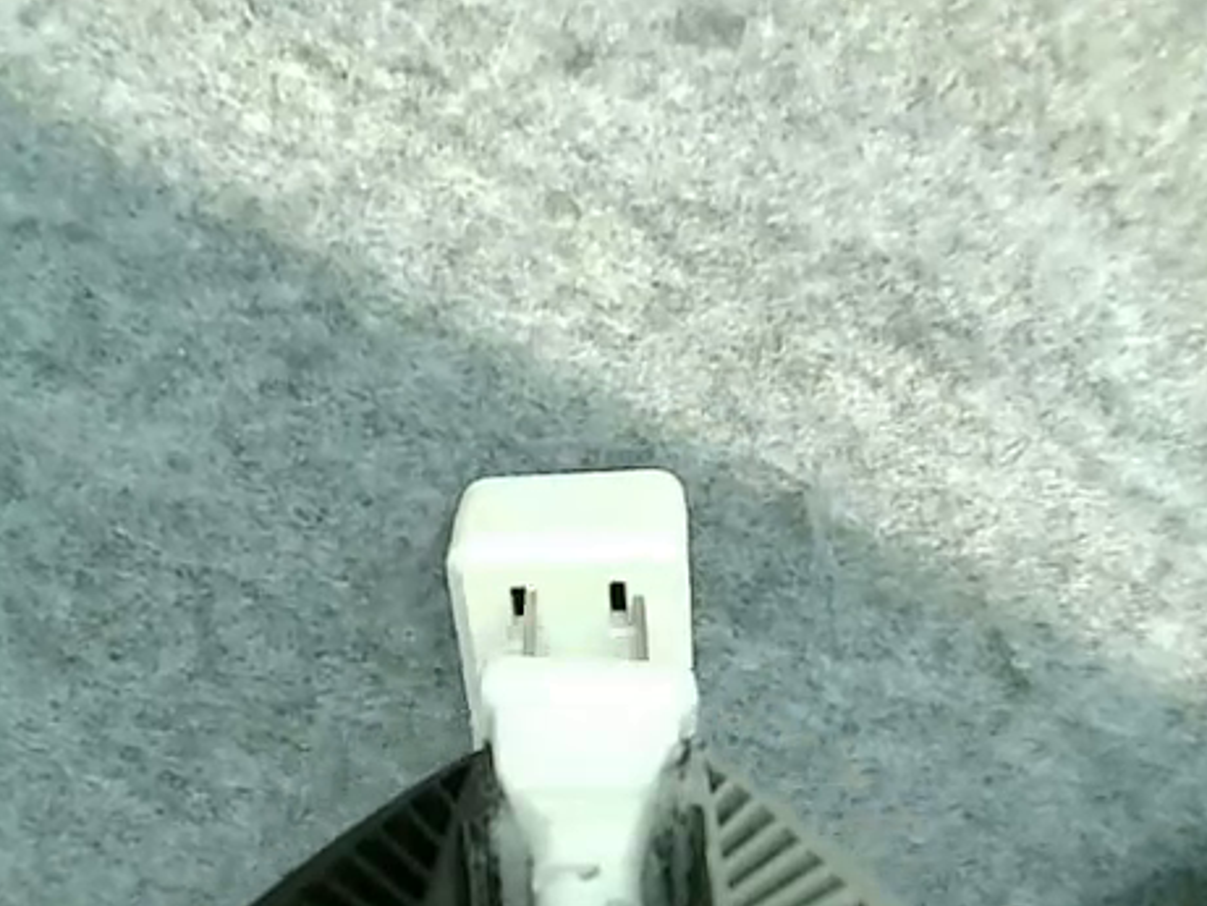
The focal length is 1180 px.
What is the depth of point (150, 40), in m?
0.136
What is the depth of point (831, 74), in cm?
13.2
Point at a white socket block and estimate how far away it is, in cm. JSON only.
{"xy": [566, 535], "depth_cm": 13.6}
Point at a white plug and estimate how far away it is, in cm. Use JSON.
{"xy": [587, 744], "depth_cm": 13.0}
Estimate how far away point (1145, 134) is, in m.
0.133
